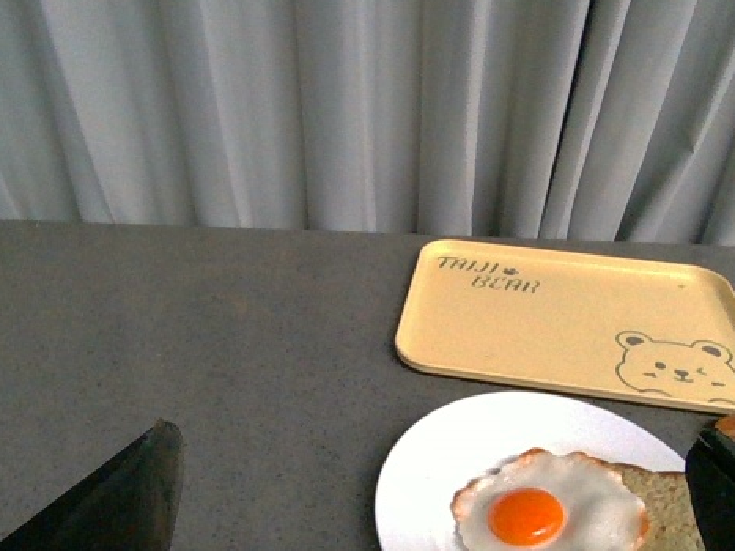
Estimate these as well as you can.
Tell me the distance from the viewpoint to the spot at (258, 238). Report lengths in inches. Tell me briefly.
The camera is 29.1 in from the spot at (258, 238).
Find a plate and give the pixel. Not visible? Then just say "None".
(422, 525)
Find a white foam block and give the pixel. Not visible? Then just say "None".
None
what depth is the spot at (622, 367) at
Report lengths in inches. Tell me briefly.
Depth: 20.2 in.
